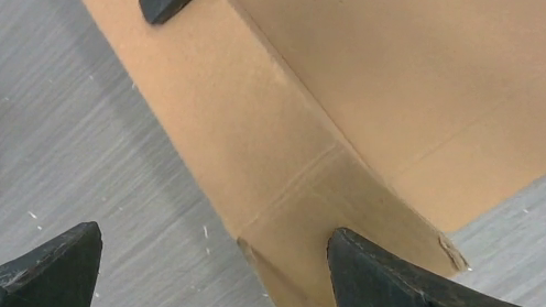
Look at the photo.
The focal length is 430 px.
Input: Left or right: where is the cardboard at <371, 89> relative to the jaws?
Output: right
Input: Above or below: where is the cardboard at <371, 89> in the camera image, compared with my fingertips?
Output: Above
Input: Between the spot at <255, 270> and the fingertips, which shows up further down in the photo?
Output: The spot at <255, 270>
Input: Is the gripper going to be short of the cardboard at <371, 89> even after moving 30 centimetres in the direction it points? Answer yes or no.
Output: No
